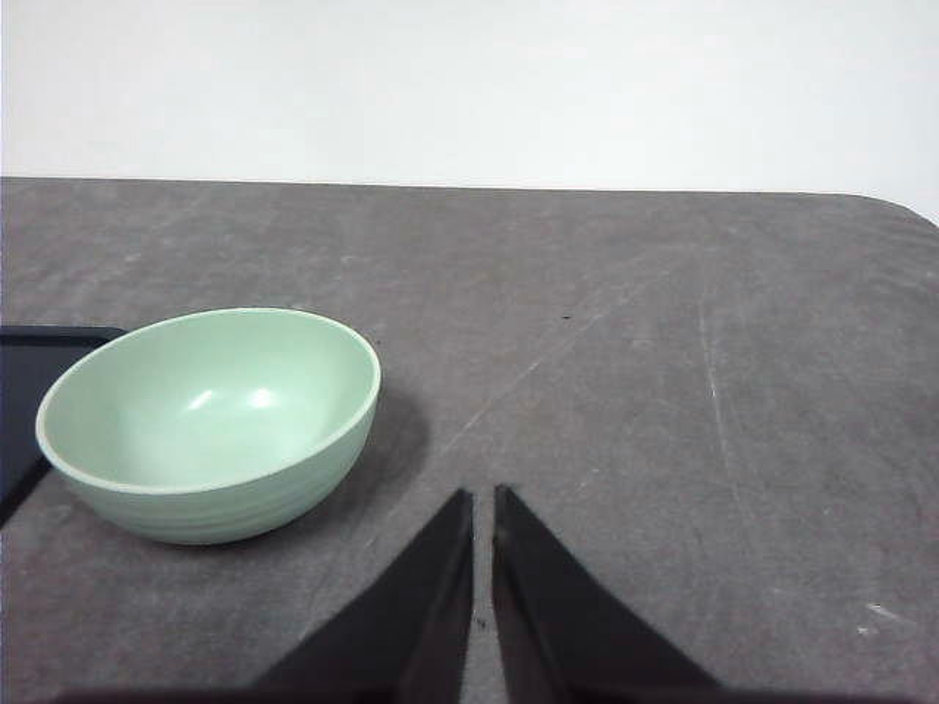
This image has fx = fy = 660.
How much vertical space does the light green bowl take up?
6 cm

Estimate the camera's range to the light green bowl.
35 cm

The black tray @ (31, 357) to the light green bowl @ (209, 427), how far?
14 cm

